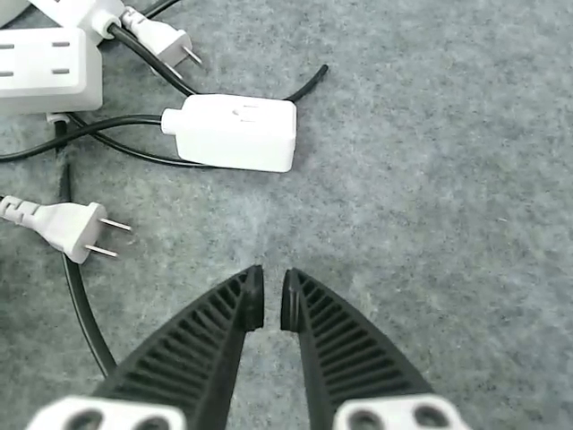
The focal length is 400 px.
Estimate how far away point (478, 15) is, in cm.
22.6
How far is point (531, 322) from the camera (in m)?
0.167
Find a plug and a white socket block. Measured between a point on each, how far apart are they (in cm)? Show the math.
Plug: pixel (231, 132), depth: about 16.8 cm
White socket block: pixel (50, 66), depth: about 16.5 cm
Gap across the image: about 7.8 cm
Depth gap = 16.8 - 16.5 = 0.3 cm
Distance = sqrt(gap across the image^2 + depth gap^2) = sqrt(7.8^2 + 0.3^2) = 7.8 cm
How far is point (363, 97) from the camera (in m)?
0.205
